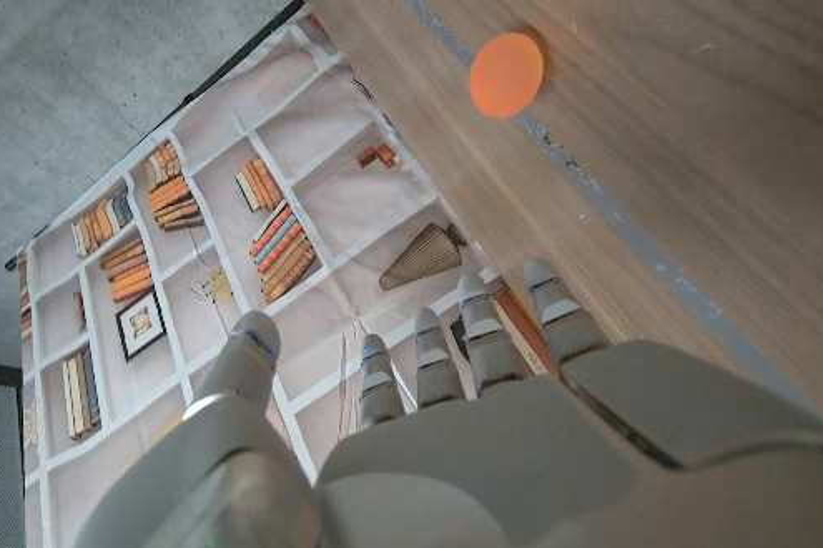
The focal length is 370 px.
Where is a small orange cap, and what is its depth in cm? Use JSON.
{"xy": [506, 75], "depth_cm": 22.6}
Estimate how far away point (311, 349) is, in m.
0.53
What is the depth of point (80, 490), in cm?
58.2
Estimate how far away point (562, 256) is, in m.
0.32
